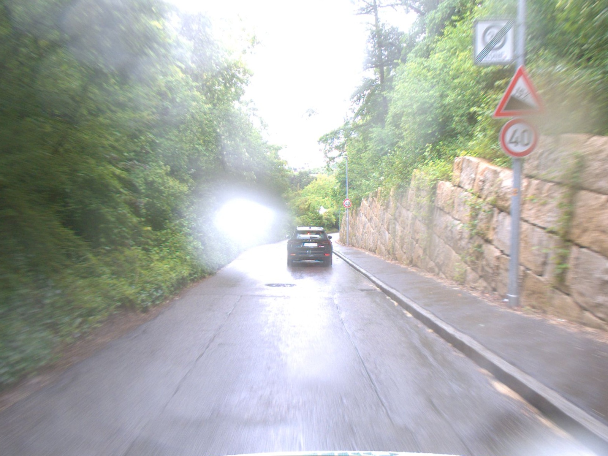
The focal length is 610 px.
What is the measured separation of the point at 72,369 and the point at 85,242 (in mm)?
4947

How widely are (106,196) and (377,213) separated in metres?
19.3

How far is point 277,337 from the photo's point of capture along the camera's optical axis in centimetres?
870

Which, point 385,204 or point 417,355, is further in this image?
point 385,204

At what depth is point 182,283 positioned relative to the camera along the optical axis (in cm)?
1471

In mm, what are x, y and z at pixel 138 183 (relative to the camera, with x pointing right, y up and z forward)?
(-3743, 964, 13967)

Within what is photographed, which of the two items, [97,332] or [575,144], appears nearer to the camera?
[97,332]

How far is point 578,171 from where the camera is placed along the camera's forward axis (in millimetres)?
8676

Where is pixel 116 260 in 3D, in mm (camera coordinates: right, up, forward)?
(-3583, -582, 11826)

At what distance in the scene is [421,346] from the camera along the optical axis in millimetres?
8303

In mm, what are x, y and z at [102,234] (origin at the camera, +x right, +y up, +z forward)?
(-3863, -116, 11848)

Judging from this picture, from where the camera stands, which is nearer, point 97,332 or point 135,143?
point 97,332

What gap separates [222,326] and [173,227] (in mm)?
6477

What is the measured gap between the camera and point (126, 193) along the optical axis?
45.6 feet

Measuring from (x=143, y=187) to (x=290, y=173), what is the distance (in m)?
44.4

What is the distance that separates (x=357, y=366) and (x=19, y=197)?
5027 mm

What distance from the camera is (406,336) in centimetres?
908

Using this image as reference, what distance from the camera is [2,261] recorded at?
25.4 feet

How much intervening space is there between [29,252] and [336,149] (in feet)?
153

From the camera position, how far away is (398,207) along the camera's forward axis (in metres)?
23.2

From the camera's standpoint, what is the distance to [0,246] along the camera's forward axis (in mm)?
8188

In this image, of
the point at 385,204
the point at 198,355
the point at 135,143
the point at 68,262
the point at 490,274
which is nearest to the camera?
the point at 198,355

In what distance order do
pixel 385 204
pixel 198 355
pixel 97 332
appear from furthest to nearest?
pixel 385 204, pixel 97 332, pixel 198 355
